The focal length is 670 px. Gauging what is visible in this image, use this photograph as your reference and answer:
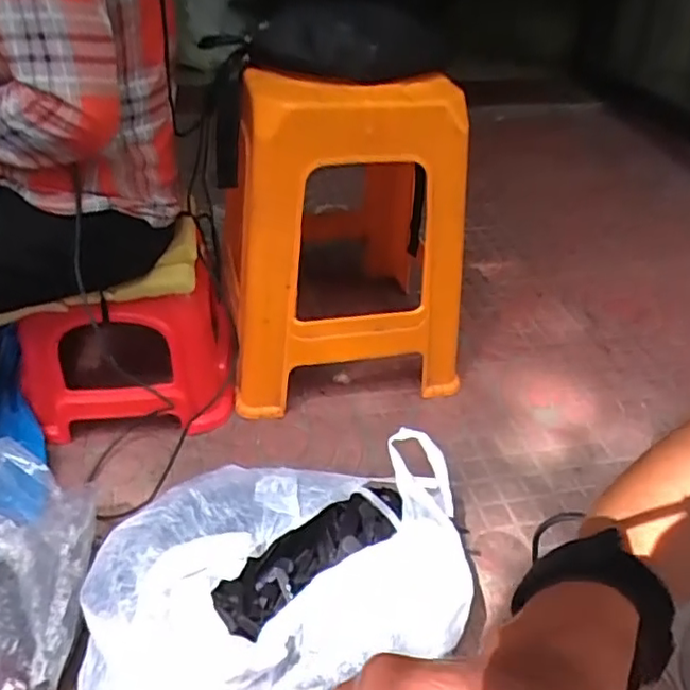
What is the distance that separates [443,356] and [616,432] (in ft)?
1.094

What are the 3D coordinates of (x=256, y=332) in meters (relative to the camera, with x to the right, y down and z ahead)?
(-0.127, -0.018, 0.954)

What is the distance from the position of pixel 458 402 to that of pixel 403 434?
0.328 m

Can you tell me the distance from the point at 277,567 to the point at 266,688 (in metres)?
0.161

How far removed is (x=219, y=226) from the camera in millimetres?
1109

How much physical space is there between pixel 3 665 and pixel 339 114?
704 mm

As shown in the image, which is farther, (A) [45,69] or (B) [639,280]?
(B) [639,280]

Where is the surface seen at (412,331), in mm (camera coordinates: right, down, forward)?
(102, -20, 1010)

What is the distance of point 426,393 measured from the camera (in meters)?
1.092

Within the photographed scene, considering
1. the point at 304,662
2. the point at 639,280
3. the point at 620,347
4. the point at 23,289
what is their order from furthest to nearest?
1. the point at 639,280
2. the point at 620,347
3. the point at 23,289
4. the point at 304,662

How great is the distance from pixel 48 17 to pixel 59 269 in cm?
26.5

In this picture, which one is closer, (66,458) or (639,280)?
(66,458)

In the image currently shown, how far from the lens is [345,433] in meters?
1.016

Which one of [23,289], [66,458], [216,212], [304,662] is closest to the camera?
[304,662]

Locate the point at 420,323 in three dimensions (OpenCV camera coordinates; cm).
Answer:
(11.5, -3.3, 100.5)

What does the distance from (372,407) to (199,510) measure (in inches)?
16.70

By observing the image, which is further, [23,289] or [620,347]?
[620,347]

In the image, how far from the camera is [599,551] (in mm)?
254

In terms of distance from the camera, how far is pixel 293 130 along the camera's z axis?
77.6 cm

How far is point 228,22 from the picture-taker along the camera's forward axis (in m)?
1.981

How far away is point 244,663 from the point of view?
54.5cm

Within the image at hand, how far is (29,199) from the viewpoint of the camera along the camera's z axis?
72.4 centimetres

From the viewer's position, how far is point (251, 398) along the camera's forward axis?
1.026 meters
